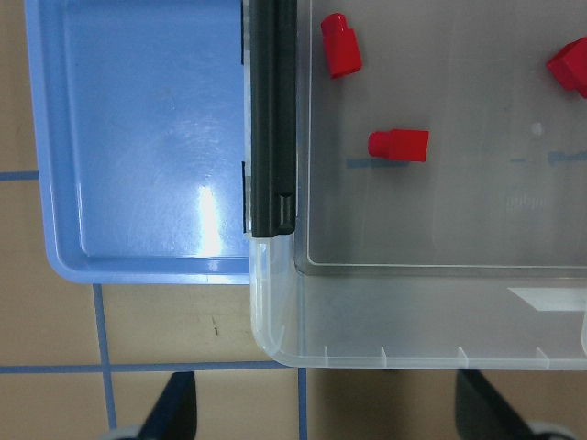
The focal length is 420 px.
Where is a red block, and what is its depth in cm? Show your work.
Position in the image: (341, 48)
Endpoints: (324, 48), (355, 40)
Span in the image = sqrt((355 - 324)**2 + (48 - 40)**2) = 32 px
Real span ~ 3.1 cm
Depth = focal length * real span / span in the image = 420 * 3.1 / 32 = 40.7 cm
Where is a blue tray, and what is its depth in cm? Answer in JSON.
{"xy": [138, 78], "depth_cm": 46.0}
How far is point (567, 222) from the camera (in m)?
0.48
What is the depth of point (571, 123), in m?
0.46
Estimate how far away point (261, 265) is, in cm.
31.7
